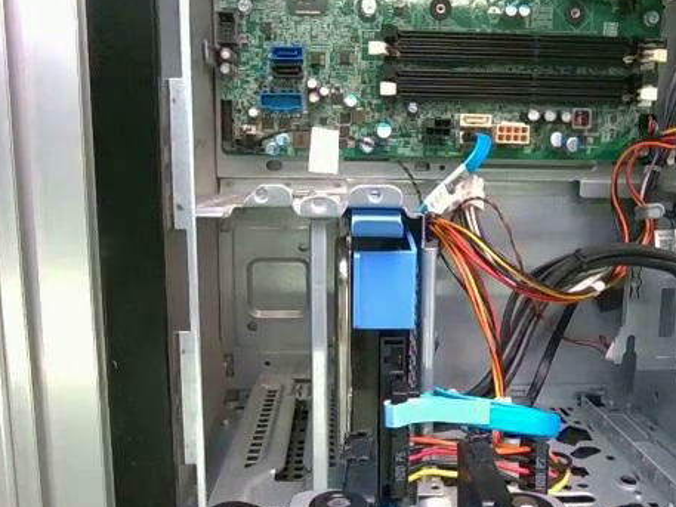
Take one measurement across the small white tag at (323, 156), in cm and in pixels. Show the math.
Physical span ≈ 2.2 cm
Opposite edges: (323, 127), (323, 173)
Span in the image = 173 - 127 = 46 px
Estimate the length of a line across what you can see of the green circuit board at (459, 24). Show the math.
Physical span ≈ 24.7 cm
Opposite edges: (218, 24), (658, 24)
Span in the image = 658 - 218 = 440 px
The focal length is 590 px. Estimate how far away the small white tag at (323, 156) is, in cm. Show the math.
Distance from the camera = focal length * physical span / span in the image = 590 * 2.2 / 46 = 28.2 cm
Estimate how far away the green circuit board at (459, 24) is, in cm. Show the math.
Distance from the camera = focal length * physical span / span in the image = 590 * 24.7 / 440 = 33.1 cm
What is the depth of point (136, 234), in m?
0.174
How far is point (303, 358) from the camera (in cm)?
36.3
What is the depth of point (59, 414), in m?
0.361
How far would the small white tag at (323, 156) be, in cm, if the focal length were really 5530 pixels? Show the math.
Distance from the camera = focal length * physical span / span in the image = 5530 * 2.2 / 46 = 264.5 cm
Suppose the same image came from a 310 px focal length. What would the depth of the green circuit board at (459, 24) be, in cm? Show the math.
Distance from the camera = focal length * physical span / span in the image = 310 * 24.7 / 440 = 17.4 cm
